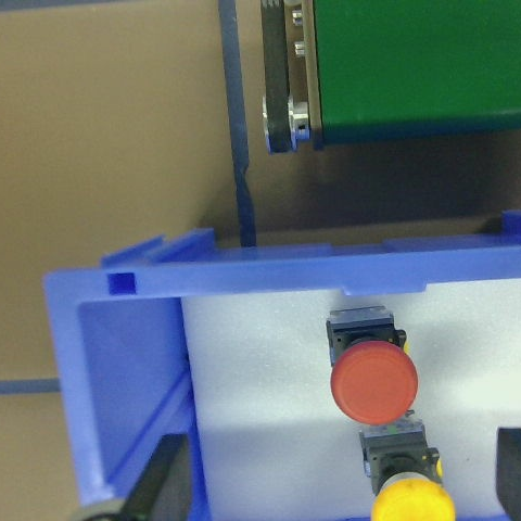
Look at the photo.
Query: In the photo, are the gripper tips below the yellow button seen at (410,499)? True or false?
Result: false
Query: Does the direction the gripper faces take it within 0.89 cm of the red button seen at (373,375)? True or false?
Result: false
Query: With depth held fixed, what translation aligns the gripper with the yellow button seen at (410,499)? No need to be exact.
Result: 4 cm right, 6 cm down
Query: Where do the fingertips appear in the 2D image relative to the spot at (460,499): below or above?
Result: above
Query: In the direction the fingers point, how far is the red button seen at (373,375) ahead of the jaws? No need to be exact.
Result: ~7 cm
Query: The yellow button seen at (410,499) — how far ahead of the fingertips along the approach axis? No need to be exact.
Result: ~6 cm
